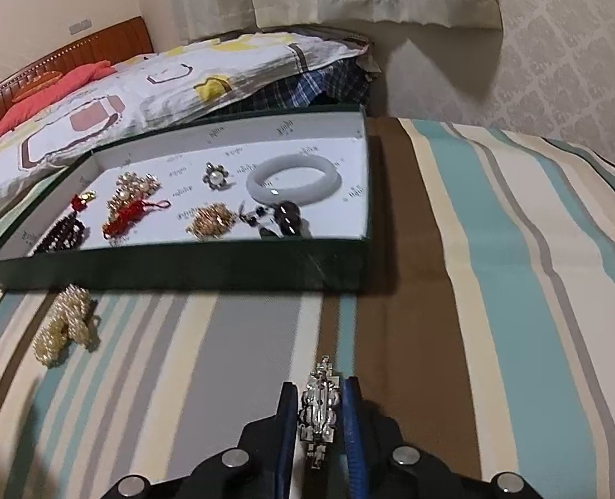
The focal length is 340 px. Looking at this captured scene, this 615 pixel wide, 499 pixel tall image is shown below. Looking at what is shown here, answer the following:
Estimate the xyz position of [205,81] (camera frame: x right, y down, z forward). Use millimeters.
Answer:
(-231, -393, 691)

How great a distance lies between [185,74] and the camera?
2.364ft

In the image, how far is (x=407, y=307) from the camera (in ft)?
0.521

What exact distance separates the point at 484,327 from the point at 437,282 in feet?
0.116

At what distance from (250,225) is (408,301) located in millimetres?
115

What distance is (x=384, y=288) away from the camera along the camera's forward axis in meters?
0.169

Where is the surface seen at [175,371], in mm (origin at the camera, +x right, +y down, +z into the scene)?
(-63, 56, 146)

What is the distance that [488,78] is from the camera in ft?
2.094

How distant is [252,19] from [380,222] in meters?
1.287

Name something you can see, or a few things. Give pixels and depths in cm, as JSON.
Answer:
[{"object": "silver rhinestone brooch", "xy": [321, 410], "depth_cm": 11.1}, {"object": "striped bedspread", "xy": [524, 317], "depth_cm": 14.5}]

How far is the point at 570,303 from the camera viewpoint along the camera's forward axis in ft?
0.485

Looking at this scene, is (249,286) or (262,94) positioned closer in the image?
(249,286)

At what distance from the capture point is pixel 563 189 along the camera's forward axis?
235 mm

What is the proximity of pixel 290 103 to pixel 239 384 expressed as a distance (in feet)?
2.558

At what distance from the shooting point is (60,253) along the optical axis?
0.175m

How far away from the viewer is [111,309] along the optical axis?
0.600 ft

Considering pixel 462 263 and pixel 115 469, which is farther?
pixel 462 263

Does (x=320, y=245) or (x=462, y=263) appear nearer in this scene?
(x=320, y=245)
